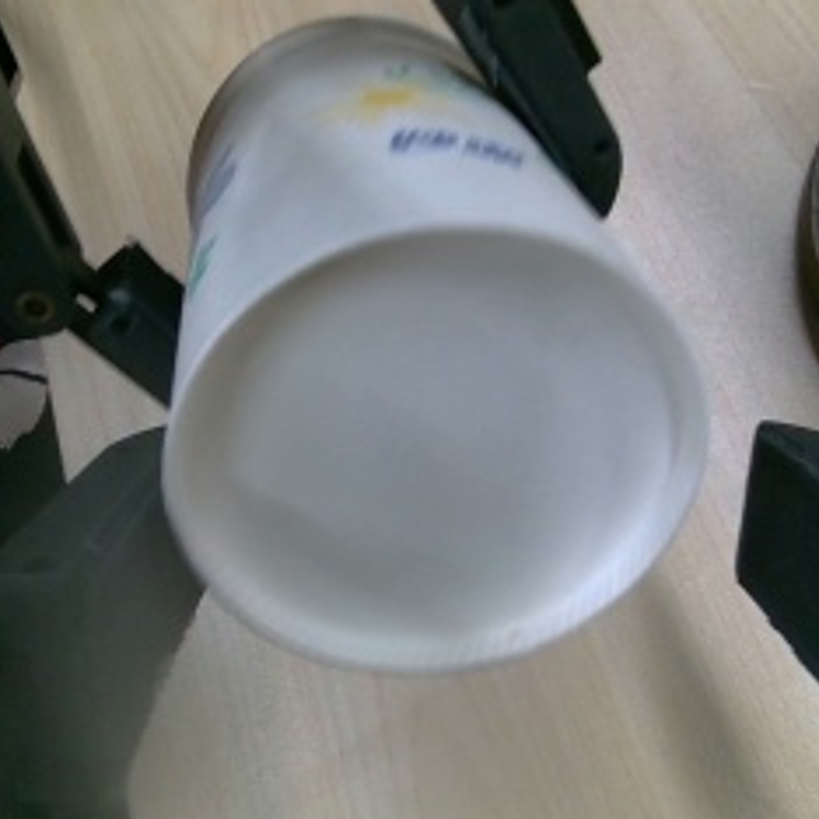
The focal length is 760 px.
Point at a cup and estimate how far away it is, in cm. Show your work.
Position in the image: (435, 449)
Edges: (175, 535), (584, 205)
Span in the image = √((584 - 175)² + (535 - 205)²) = 526 px
True span ≈ 5.3 cm
Depth = focal length · true span / span in the image = 760 · 5.3 / 526 = 7.7 cm
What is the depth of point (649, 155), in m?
0.174
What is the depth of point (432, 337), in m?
0.075
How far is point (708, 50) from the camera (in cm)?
17.7
